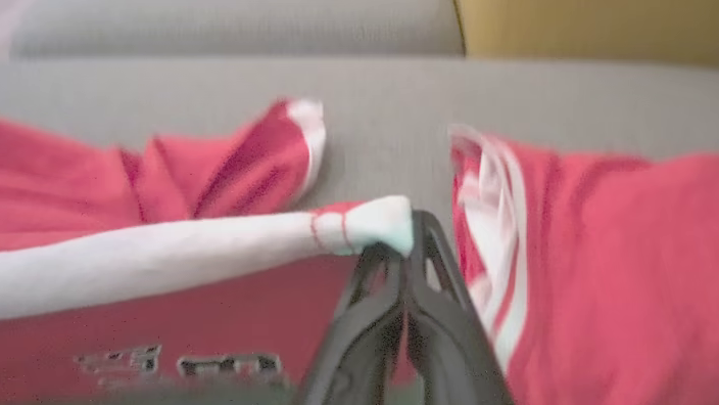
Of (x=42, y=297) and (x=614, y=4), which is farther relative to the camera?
(x=614, y=4)

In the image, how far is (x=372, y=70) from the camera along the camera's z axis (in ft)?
1.33

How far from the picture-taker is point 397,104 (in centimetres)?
35.5

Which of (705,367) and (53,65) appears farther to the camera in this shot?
(53,65)

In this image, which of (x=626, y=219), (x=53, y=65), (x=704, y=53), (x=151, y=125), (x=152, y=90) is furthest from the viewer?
(x=704, y=53)

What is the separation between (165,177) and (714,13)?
534 mm

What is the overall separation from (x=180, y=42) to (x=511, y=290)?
0.53 meters

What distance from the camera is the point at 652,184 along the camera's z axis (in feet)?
0.77

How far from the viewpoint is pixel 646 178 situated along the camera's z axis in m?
0.24

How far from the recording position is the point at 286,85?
38.6cm

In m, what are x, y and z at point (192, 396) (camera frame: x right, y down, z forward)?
(-0.065, 0.075, 0.203)

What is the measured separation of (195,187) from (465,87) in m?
0.22

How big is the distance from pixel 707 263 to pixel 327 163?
0.20 metres

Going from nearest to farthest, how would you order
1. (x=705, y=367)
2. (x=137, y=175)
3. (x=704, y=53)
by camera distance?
(x=705, y=367) → (x=137, y=175) → (x=704, y=53)

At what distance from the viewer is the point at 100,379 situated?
0.19 meters

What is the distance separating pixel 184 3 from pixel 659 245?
578 mm

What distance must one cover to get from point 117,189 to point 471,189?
16.1cm

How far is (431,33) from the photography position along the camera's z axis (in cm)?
59.5

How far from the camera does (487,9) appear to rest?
0.54 m

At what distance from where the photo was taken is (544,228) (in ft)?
0.72

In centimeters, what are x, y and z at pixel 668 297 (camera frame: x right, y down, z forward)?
(12.1, 3.7, 18.8)

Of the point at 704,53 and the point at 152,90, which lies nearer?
the point at 152,90

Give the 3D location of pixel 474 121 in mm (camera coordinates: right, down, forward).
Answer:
(77, -55, 333)
